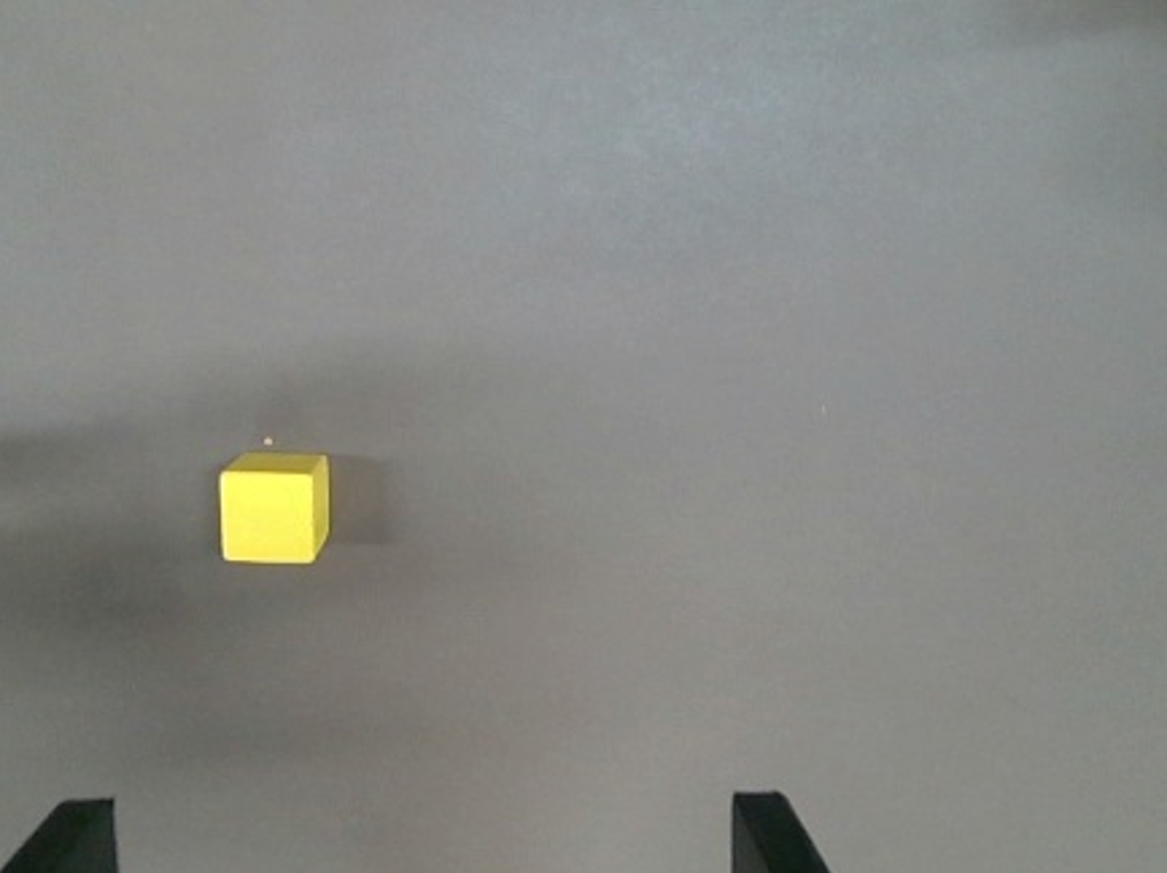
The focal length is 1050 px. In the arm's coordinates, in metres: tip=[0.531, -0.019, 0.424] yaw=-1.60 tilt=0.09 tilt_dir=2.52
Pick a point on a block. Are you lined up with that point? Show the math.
Block: pixel (276, 507)
Going straight down, the gripper lands at: (503, 400)
Error right in the image: about -0.117 m
Error up in the image: about -0.046 m
Image right, in the arm's axes = (cos(yaw), sin(yaw)) = (cos(-1.60), sin(-1.60)) = (-0.029, -1.000)
Image up, in the arm's axes = (-sin(yaw), cos(yaw)) = (1.000, -0.029)
Move = error right * image right + error up * image up = -0.117 * (-0.029, -1.000) + (-0.046) * (1.000, -0.029) = (-0.043, 0.118) m
New position = tip + move = (0.531, -0.019) + (-0.043, 0.118) = (0.488, 0.099) m
Length of the move = sqrt((-0.043)^2 + 0.118^2) = 0.126 m
Lined up (within 0.02 m)? 0.126 >= 0.02, so no
